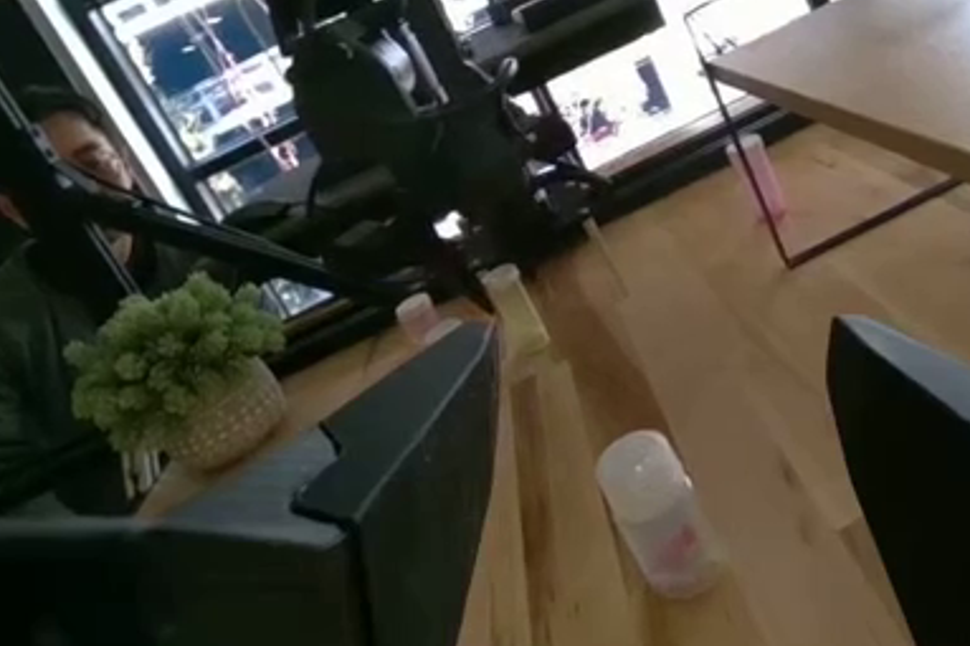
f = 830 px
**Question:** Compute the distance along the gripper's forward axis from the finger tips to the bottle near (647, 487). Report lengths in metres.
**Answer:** 0.162

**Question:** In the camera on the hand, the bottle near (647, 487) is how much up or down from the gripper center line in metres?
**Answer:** down by 0.155

